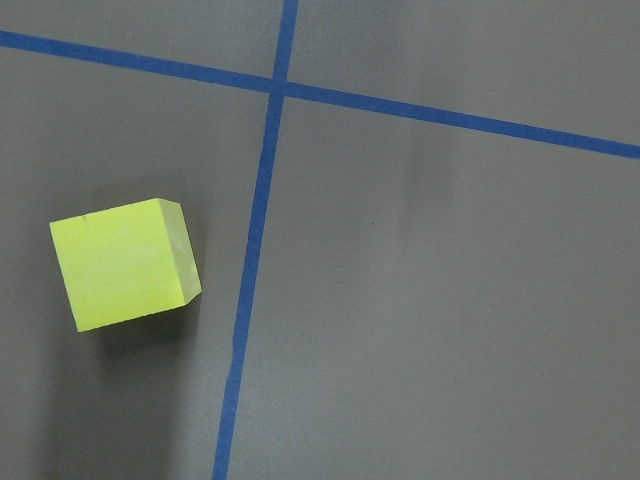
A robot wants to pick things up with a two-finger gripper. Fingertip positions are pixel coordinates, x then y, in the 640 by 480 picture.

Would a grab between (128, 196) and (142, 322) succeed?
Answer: Yes

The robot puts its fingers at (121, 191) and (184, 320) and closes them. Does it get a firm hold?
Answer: Yes

